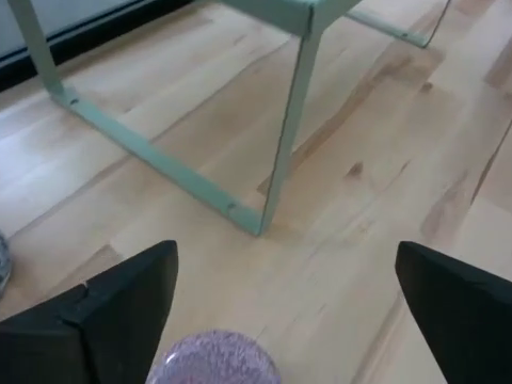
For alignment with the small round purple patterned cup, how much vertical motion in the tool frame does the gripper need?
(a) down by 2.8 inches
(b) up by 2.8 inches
(a)

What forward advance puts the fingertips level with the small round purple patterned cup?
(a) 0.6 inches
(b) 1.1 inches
(b)

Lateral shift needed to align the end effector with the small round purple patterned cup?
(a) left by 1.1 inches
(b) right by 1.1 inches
(a)

